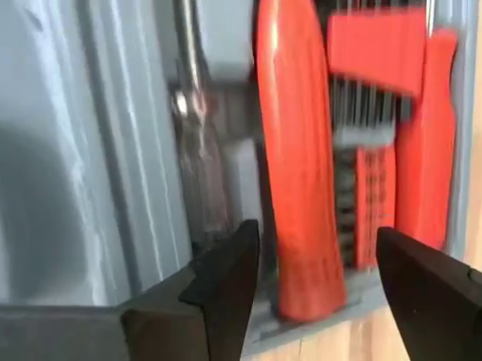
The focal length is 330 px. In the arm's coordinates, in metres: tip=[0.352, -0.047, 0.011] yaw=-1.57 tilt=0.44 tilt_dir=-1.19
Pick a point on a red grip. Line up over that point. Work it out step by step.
Red grip: at (292, 181)
Spot straight below the gripper: (316, 240)
Offset right in the picture ≈ -0.008 m
Offset up in the picture ≈ 0.021 m
Picture right, in the arm's axes = (cos(yaw), sin(yaw)) = (cos(-1.57), sin(-1.57)) = (0.001, -1.000)
Picture up, in the arm's axes = (-sin(yaw), cos(yaw)) = (1.000, 0.001)
Move = offset right × picture right + offset up × picture up = -0.008 × (0.001, -1.000) + 0.021 × (1.000, 0.001) = (0.021, 0.008) m
Target = tip + move = (0.352, -0.047) + (0.021, 0.008) = (0.373, -0.039) m
Length of the move = √(0.021² + 0.008²) = 0.022 m
Lined up to begin with (within 0.02 m)? 0.022 ≥ 0.02, so no
